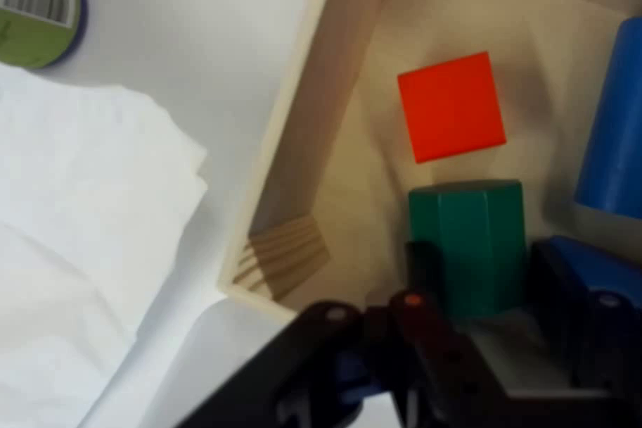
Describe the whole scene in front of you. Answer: A light wooden box sits on a white surface with red, green and blue blocks inside it. My black gripper reaches in from the bottom, with its fingers on either side of the green block. To the left of the box are a crumpled white sheet and part of a green container with a barcode.
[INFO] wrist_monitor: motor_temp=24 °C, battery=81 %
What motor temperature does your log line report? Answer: 24 °C
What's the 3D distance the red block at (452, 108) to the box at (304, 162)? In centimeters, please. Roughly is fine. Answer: 6 cm
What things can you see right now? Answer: I can see a wooden box holding red, green and blue blocks, some white paper or tissue, part of a green container with a barcode, and my black gripper.
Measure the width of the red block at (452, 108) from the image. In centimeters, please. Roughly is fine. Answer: 3 cm
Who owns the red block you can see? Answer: I can't tell from the photo who owns it.
